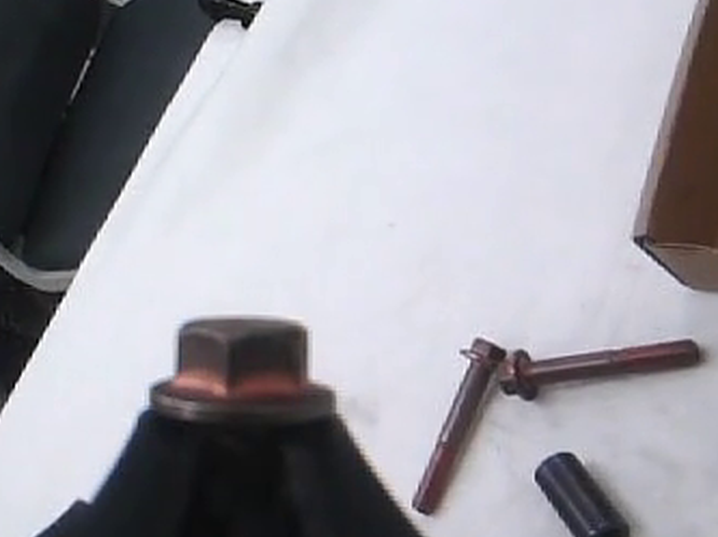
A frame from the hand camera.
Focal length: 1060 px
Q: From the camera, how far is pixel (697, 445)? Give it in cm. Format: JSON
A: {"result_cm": 38.4}
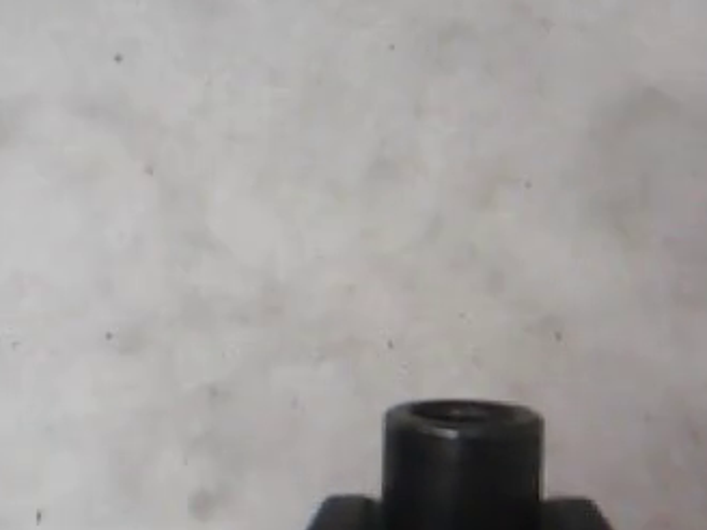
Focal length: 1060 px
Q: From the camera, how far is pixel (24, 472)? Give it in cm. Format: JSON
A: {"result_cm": 20.8}
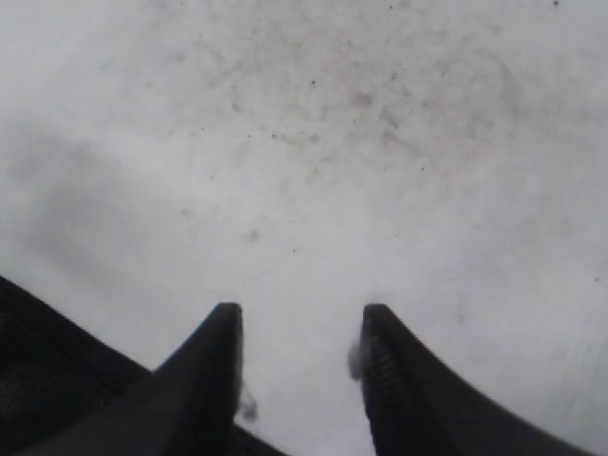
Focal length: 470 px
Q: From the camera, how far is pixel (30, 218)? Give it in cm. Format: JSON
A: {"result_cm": 41.2}
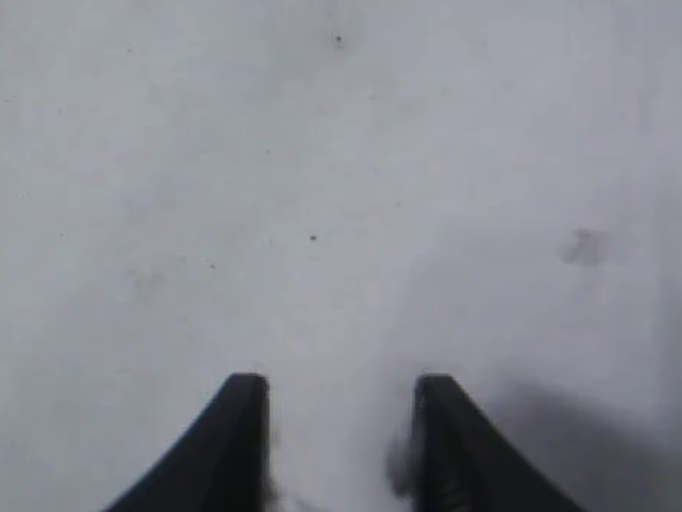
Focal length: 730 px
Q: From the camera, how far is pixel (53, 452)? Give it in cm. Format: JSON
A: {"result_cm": 19.0}
